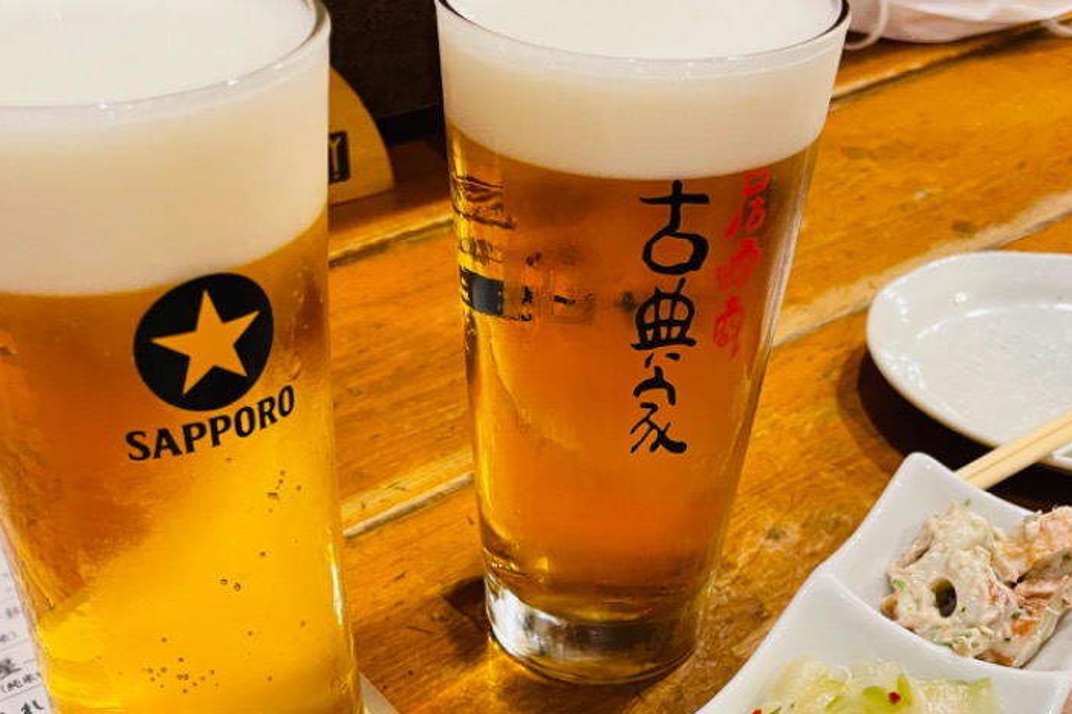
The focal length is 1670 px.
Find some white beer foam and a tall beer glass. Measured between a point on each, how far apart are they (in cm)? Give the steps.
White beer foam: pixel (636, 57), depth ≈ 31.6 cm
Tall beer glass: pixel (620, 265), depth ≈ 32.3 cm
Offset across the image ≈ 3.8 cm
Depth offset = 32.3 - 31.6 = 0.7 cm
Total distance = √(offset across the image² + depth offset²) = √(3.8² + 0.7²) = 3.9 cm
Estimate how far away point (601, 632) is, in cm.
38.3
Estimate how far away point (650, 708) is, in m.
0.383
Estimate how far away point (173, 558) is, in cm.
29.2
